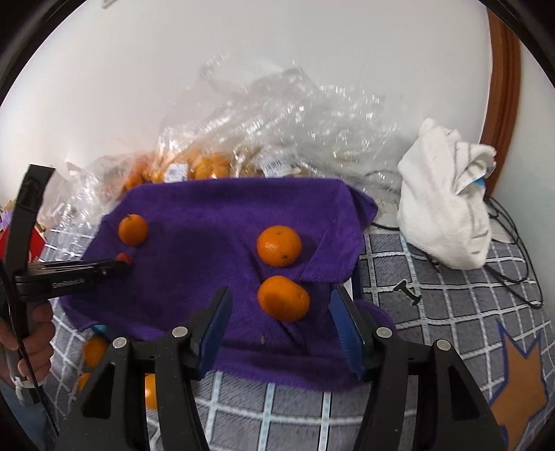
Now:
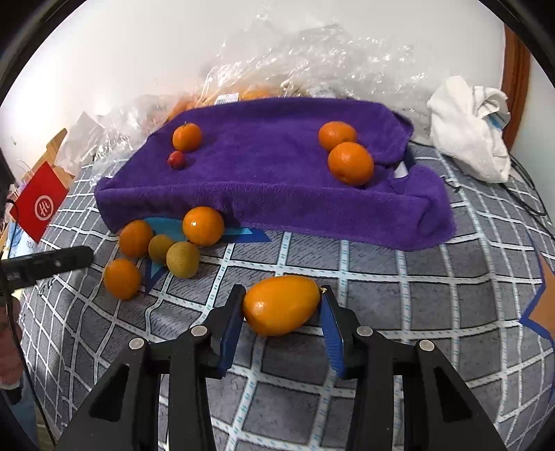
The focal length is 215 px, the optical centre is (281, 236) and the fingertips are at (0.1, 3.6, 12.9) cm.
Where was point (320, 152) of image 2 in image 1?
[258, 266]
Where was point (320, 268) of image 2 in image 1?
[246, 409]
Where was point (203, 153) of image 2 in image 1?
[148, 251]
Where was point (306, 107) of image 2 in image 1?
[253, 190]
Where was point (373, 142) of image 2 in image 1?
[323, 242]
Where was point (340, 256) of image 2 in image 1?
[265, 400]
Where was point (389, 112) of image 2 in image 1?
[347, 192]
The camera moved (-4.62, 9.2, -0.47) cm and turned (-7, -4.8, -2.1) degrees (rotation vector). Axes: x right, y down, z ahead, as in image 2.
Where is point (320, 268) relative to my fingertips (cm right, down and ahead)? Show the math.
Match in image 1: (246, 409)
Lens distortion: too large to triangulate
Estimated depth: about 14.2 cm
Right of the camera = (x - centre x) * depth / focal length = (320 - 281) * 14.2 / 215 = 2.6 cm
Down from the camera = (y - centre y) * depth / focal length = (268 - 236) * 14.2 / 215 = 2.1 cm
From the fingertips = (right, down, depth) - fingertips = (2.6, 2.1, 14.2) - (0.1, 3.6, 12.9) = (2.5, -1.5, 1.3) cm
If I closed now, would that point be between the fingertips? no
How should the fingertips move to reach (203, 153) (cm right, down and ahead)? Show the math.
Match in image 1: (148, 251)
Lens distortion: too large to triangulate
Estimated depth: about 25.1 cm
Right of the camera: about -10.1 cm
Down from the camera: about -10.8 cm
From the fingertips = (right, down, depth) - fingertips = (-10.1, -10.8, 25.1) - (0.1, 3.6, 12.9) = (-10.2, -14.4, 12.2) cm
If I closed now, would that point be between the fingertips? no
